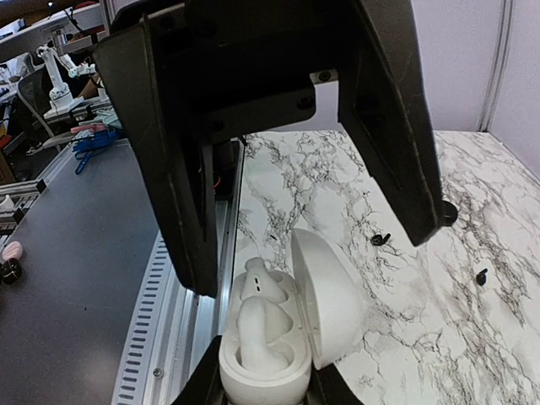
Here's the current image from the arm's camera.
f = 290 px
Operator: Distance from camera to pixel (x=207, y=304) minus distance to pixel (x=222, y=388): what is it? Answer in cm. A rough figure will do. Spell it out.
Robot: Twenty-seven centimetres.
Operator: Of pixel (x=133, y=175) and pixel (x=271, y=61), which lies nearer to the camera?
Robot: Pixel (x=271, y=61).
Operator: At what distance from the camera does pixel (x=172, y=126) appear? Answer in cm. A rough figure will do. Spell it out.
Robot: Seven centimetres.
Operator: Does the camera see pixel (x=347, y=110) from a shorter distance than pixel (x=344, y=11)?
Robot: Nope.
